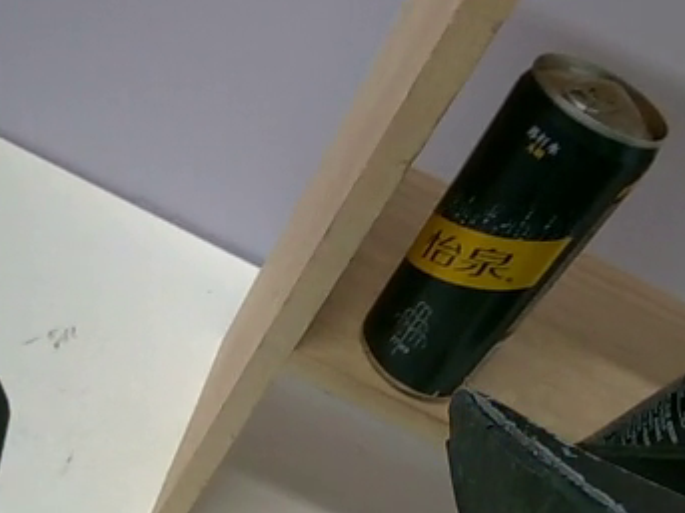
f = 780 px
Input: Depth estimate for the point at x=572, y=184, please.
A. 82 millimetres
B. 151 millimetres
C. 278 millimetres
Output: C
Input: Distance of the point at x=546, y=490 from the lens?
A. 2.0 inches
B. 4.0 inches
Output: B
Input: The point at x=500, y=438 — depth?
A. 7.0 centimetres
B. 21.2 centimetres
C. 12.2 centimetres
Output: C
